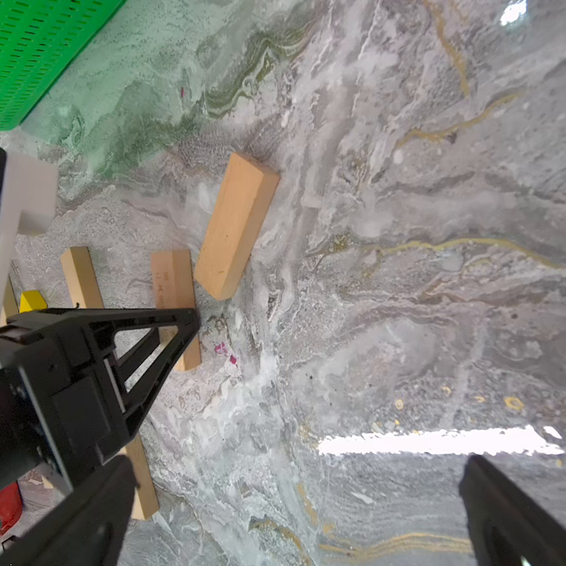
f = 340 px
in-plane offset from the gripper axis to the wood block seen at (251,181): left 2 cm, up 5 cm
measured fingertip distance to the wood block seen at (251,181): 13 cm
